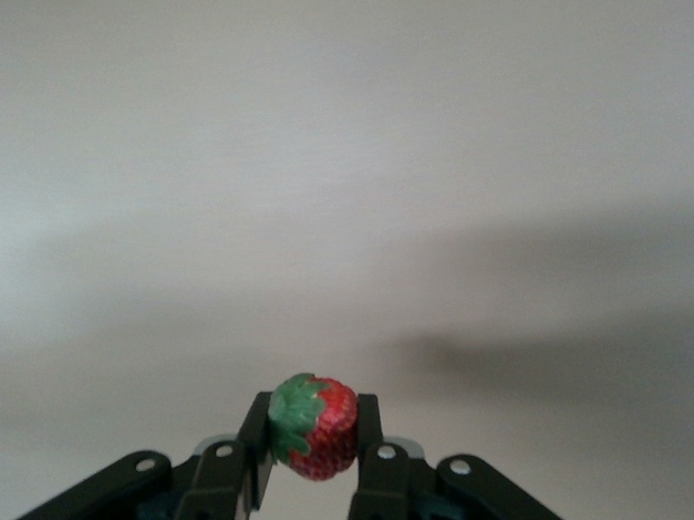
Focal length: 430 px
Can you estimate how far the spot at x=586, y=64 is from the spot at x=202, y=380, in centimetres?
Around 28.7 centimetres.
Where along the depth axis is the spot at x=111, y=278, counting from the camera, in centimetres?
Around 29.2 centimetres.
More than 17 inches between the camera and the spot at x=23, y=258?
No.
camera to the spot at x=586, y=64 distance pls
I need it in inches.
Around 8.1 inches.
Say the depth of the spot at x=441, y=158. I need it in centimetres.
Around 22.8 centimetres.
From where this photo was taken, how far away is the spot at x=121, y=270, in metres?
Around 0.289 metres.
